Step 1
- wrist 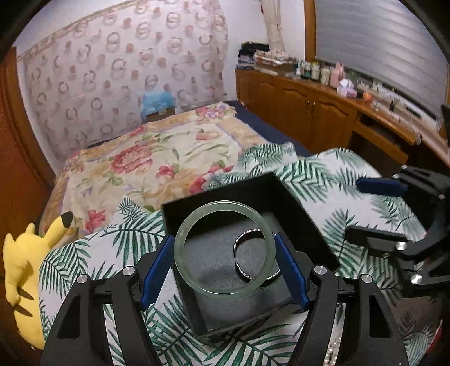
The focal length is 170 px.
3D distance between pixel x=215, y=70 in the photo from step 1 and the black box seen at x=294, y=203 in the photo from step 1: 203 centimeters
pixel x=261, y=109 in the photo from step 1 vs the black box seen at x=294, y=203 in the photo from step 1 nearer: the black box seen at x=294, y=203 in the photo from step 1
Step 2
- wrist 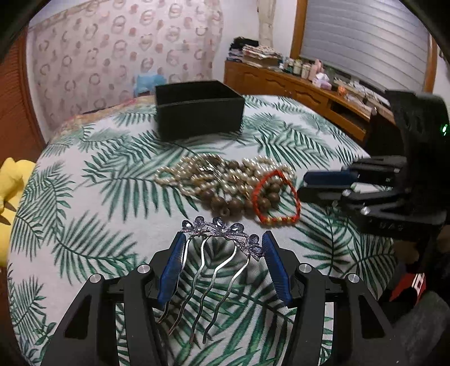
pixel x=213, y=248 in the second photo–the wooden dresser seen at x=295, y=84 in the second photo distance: 153 centimeters
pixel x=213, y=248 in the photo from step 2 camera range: 14 centimeters
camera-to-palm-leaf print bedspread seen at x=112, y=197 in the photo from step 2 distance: 16 centimeters
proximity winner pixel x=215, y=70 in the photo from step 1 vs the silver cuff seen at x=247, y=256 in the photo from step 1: the silver cuff seen at x=247, y=256 in the photo from step 1
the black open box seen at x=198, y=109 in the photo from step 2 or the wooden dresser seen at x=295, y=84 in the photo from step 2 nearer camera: the black open box
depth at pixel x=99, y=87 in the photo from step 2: 129 centimeters
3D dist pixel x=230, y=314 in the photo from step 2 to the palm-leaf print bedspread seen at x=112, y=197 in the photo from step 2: 16 centimeters
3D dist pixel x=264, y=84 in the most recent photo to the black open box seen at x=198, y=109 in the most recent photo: 163 centimeters
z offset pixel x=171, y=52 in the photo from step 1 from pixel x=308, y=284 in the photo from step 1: 124 centimeters
